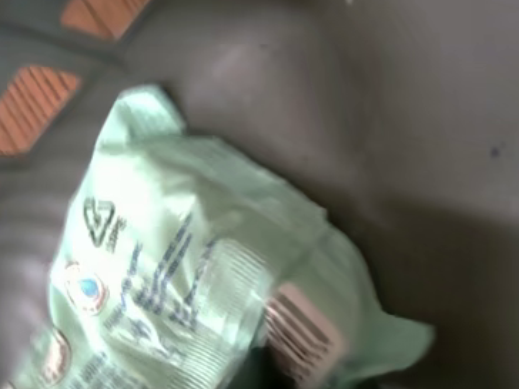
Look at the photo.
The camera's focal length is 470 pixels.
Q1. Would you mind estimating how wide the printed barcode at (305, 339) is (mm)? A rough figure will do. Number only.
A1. 15

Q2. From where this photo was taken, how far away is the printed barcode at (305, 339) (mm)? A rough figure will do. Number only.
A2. 79

